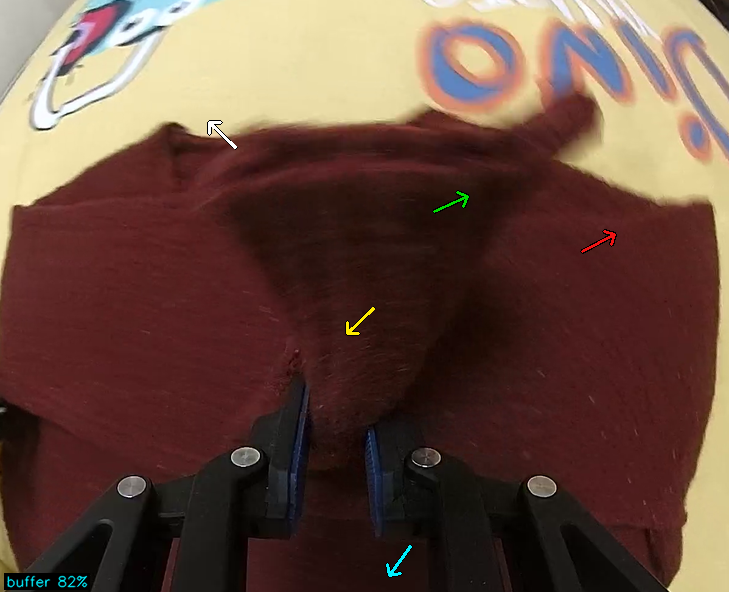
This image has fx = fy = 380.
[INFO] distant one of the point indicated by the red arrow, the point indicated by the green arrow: the point indicated by the red arrow
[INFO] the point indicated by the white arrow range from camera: 235 mm
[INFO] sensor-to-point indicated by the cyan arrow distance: 128 mm
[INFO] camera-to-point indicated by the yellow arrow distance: 126 mm
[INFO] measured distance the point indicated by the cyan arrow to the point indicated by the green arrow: 155 mm
